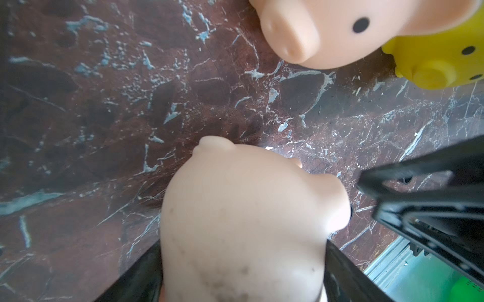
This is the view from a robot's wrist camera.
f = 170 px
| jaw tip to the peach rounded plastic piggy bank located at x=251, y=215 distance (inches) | 1.4 |
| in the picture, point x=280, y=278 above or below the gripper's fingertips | below |
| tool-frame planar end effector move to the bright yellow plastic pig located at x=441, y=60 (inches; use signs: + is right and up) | [7.7, 3.4] |
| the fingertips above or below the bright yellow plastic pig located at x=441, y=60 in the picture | below |
